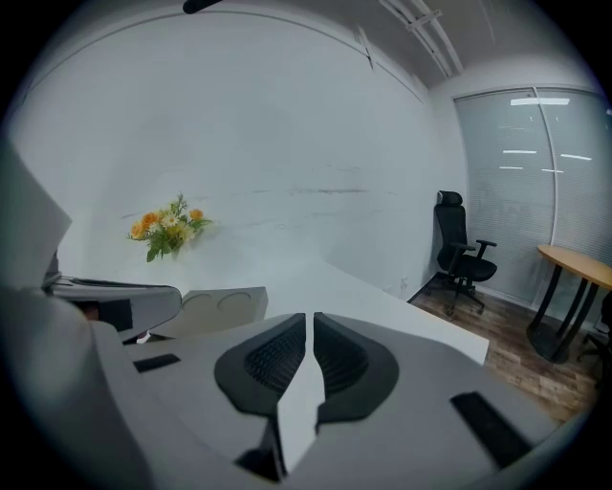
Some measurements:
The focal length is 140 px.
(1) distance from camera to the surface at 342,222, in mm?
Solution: 646 mm
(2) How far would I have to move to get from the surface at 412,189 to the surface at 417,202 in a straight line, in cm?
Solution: 13.2 cm
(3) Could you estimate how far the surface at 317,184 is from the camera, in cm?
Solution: 55.2 cm
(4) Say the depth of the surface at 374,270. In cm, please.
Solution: 82.9 cm
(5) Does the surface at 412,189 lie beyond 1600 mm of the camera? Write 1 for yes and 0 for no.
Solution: 0
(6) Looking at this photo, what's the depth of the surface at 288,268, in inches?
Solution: 22.0 in
